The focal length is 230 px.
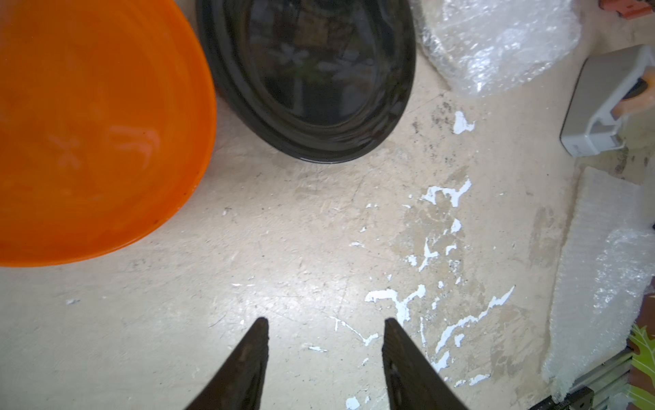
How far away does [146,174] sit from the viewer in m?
0.13

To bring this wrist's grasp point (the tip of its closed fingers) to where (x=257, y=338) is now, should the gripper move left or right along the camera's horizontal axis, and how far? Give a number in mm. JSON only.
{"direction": "left", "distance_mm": 24}

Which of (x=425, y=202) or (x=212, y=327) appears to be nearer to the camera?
(x=212, y=327)

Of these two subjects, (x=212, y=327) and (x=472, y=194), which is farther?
(x=472, y=194)

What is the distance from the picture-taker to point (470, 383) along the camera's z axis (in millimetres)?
283

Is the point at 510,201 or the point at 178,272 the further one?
the point at 510,201

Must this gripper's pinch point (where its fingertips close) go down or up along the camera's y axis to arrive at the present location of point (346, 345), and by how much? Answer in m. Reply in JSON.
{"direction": "down", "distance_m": 0.069}

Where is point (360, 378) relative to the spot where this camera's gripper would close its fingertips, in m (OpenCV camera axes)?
(0.031, 0.103, 0.119)

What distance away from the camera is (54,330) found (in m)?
0.13

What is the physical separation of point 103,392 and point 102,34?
0.623 ft

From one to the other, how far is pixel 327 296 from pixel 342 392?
90 millimetres

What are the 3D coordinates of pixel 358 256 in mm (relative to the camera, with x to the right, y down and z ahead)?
(27, 43, 198)

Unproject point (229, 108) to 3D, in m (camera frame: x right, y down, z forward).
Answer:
(-0.063, -0.057, 0.148)

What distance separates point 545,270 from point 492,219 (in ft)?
0.49

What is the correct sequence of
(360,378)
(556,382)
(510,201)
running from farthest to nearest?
(556,382) → (510,201) → (360,378)

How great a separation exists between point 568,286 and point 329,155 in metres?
0.45

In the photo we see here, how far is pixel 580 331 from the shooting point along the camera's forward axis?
391 millimetres

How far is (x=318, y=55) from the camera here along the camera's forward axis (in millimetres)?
161

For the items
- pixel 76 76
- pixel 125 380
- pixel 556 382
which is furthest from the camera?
pixel 556 382

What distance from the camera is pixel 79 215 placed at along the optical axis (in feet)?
0.39

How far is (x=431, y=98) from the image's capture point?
0.692 ft

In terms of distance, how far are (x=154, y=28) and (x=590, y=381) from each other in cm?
77.3

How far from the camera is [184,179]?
5.18 inches

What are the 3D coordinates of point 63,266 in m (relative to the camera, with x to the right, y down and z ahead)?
(-0.145, 0.033, 0.126)

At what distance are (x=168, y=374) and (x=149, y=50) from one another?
18.6cm

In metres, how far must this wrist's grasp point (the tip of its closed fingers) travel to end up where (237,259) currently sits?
0.09

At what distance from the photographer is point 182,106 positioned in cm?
13.3
